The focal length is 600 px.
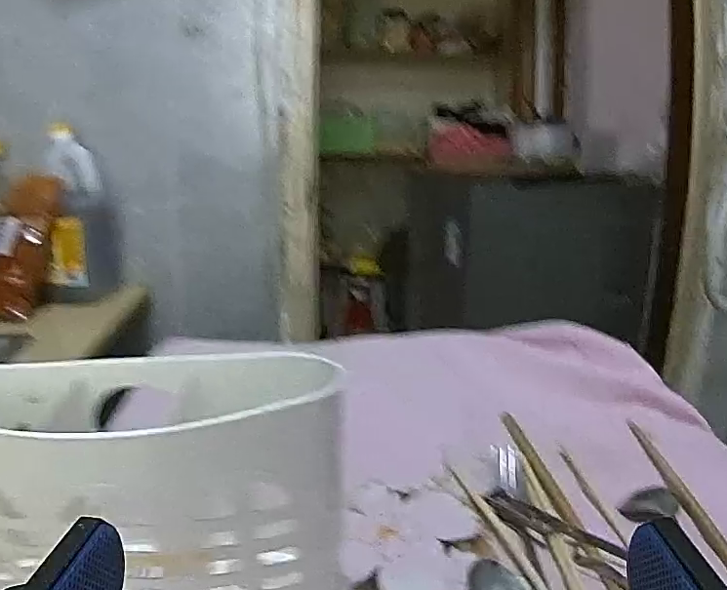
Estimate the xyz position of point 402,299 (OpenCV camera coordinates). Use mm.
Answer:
(120, 15, 1853)

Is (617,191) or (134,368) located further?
(617,191)

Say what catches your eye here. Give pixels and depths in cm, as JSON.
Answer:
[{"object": "white perforated utensil holder", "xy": [161, 505], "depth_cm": 19.9}, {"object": "fork", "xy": [506, 468], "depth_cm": 39.3}, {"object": "ladle-like spoon", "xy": [652, 500], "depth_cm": 33.8}]

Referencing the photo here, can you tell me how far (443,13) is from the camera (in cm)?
206.7

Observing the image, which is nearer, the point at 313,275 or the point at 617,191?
the point at 313,275

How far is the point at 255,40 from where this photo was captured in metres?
0.799

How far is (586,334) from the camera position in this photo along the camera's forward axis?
1.845 feet

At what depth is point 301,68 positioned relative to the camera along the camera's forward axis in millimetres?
824

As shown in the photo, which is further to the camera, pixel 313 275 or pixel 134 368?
pixel 313 275

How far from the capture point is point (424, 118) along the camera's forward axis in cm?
213.7

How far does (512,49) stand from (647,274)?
1.091 meters

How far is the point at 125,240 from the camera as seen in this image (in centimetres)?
84.9

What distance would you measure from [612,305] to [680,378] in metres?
0.375

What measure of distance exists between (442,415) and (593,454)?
122 mm

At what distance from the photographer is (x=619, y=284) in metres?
1.355

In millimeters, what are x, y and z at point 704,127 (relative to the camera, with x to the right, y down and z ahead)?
(602, -313, 917)

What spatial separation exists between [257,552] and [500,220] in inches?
44.48

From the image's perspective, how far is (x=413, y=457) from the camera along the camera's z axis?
1.330ft
